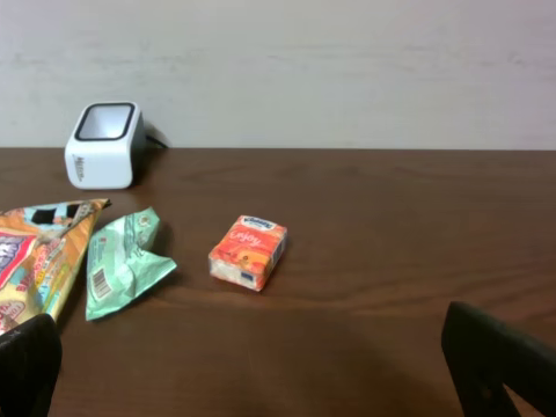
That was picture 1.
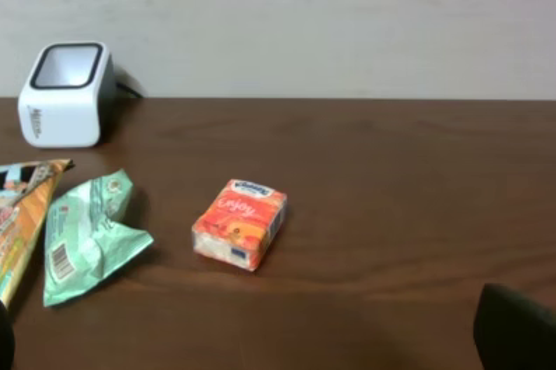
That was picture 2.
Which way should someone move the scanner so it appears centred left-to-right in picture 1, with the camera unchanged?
Right
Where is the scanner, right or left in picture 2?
Left
